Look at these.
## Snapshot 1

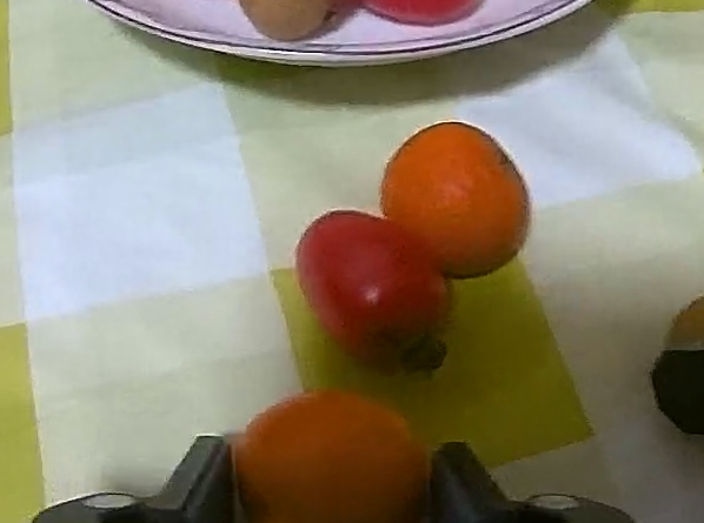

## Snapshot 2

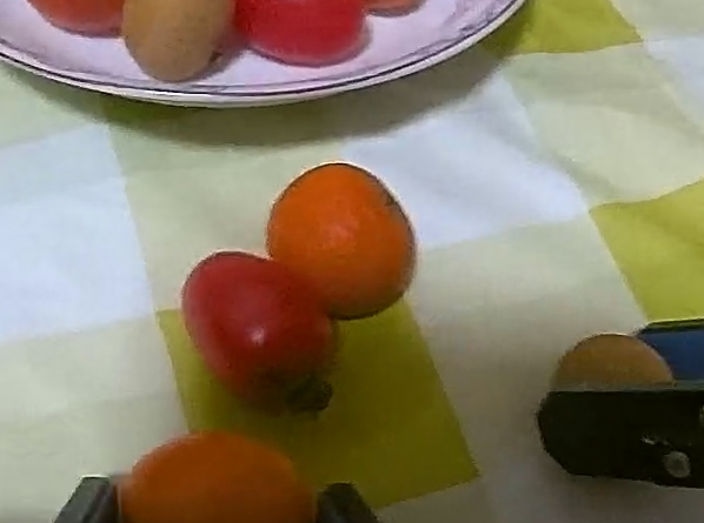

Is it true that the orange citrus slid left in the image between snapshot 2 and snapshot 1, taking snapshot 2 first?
no
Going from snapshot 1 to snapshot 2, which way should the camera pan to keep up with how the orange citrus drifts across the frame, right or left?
left
